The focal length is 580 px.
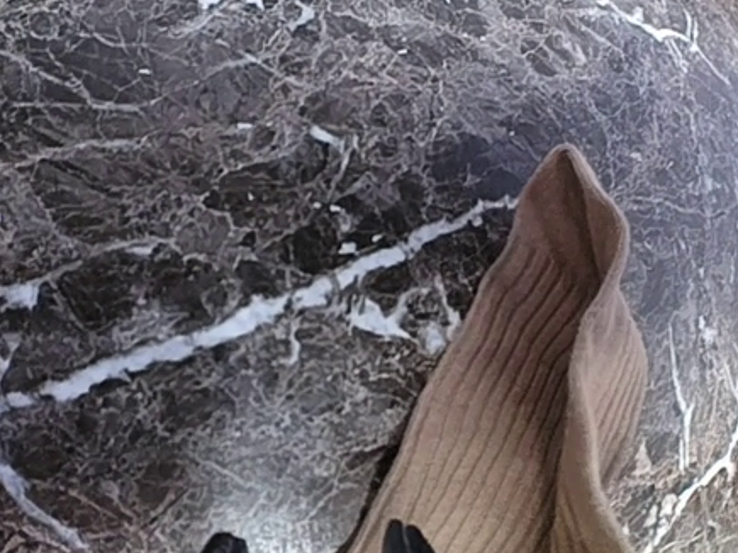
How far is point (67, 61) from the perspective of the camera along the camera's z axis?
0.13 m

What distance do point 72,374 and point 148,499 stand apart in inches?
1.45

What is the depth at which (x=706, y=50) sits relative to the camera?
30.5 centimetres

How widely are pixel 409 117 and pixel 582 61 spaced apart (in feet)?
0.34

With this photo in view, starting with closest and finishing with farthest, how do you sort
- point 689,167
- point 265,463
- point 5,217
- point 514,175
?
point 5,217 → point 265,463 → point 514,175 → point 689,167

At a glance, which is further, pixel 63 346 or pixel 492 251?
pixel 492 251

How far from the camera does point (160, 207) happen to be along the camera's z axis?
0.14m

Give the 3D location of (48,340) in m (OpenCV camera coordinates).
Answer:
(-0.076, 0.016, 0.124)

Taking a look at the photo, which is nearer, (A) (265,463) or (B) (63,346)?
(B) (63,346)

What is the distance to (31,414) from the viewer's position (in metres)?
0.12

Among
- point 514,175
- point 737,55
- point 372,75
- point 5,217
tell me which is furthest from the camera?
point 737,55

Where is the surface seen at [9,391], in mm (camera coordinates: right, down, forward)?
(-84, 28, 118)

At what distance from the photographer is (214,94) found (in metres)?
0.15

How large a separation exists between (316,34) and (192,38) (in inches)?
1.57

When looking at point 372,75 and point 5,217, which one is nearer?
point 5,217

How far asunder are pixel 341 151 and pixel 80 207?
0.08 metres

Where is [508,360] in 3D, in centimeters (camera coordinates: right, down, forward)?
(4.4, 2.6, 18.0)

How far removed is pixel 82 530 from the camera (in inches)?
4.80

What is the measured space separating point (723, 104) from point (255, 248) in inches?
12.07

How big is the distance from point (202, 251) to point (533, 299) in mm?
105

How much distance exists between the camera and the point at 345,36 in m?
0.17

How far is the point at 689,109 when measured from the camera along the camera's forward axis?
0.911 ft

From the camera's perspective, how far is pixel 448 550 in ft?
0.53
